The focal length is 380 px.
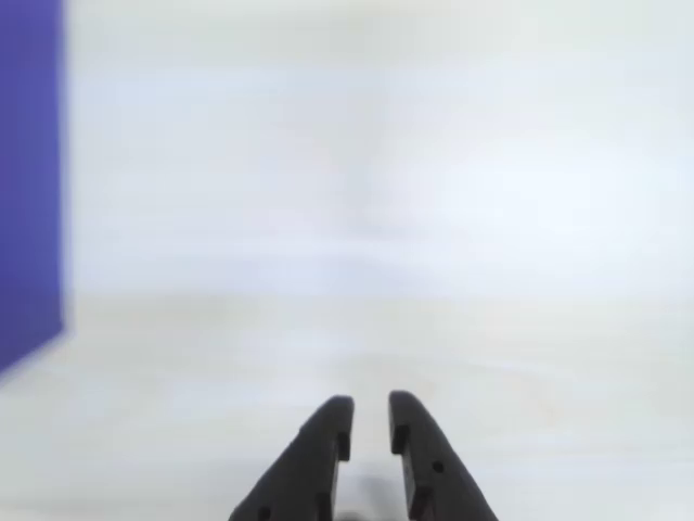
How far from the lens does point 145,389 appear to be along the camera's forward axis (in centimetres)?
19.0

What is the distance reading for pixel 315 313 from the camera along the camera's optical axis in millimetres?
184

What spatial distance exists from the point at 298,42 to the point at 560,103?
4.95 inches

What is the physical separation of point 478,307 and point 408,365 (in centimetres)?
4.3

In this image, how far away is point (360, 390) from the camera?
0.182m

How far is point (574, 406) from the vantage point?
6.90 inches

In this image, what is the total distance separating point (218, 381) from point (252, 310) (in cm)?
3.9

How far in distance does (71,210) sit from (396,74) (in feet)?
0.569

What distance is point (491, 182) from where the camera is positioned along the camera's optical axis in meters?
0.178

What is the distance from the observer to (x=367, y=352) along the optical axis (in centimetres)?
18.2

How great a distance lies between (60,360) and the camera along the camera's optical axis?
0.191 metres

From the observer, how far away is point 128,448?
0.624ft

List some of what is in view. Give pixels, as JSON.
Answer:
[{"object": "box", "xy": [30, 174]}]

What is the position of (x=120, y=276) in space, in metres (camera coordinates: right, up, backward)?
(-0.099, 0.004, -0.190)

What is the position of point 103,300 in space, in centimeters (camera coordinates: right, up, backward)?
(-10.7, -0.8, -19.0)
